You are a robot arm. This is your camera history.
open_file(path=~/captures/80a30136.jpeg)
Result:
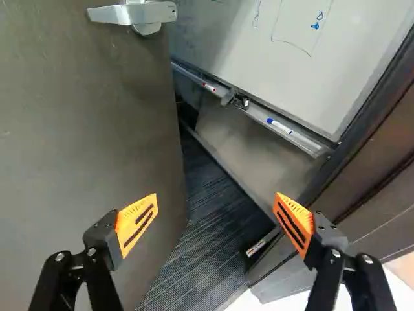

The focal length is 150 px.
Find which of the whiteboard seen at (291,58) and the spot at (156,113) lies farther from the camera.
The whiteboard seen at (291,58)
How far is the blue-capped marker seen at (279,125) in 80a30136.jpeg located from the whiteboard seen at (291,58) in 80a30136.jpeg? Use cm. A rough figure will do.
~23 cm
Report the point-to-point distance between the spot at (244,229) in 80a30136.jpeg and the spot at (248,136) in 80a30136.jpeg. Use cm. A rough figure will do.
~62 cm
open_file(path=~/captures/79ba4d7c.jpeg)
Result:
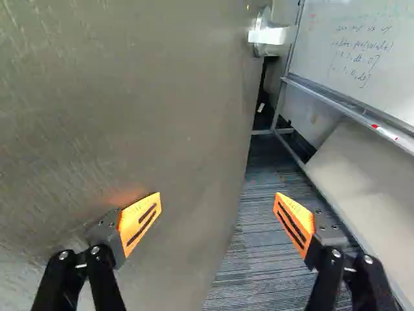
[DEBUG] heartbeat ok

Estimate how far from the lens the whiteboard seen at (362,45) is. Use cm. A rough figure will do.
~74 cm
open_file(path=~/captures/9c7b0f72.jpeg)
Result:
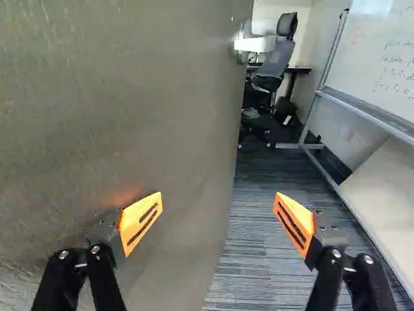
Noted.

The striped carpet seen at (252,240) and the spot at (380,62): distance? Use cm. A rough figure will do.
~129 cm
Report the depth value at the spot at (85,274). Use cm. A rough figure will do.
~10 cm
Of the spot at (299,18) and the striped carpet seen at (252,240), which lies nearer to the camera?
The striped carpet seen at (252,240)
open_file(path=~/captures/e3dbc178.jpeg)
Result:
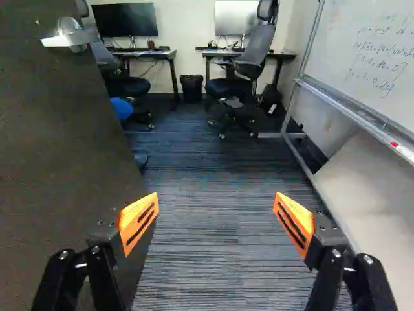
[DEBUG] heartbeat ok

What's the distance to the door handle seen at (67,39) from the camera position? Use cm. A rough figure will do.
~34 cm
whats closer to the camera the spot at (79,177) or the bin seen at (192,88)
The spot at (79,177)
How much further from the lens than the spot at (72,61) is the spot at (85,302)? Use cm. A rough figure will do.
~7 cm
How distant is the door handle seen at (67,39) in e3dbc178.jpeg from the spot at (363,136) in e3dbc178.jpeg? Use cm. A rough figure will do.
~144 cm
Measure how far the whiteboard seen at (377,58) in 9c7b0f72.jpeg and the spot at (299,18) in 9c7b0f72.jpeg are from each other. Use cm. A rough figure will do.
~190 cm
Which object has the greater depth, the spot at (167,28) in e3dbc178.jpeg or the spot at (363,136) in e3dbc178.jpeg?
The spot at (167,28) in e3dbc178.jpeg
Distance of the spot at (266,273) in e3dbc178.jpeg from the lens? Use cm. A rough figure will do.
~83 cm
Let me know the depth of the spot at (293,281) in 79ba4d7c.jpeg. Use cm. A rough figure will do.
~78 cm
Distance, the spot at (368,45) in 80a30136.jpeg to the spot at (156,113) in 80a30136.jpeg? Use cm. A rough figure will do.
~55 cm
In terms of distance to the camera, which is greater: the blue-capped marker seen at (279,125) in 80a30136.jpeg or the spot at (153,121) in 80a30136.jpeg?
The blue-capped marker seen at (279,125) in 80a30136.jpeg
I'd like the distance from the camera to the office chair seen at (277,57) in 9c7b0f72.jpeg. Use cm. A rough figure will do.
~153 cm
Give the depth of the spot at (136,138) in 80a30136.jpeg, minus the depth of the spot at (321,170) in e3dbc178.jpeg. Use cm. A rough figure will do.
-89 cm
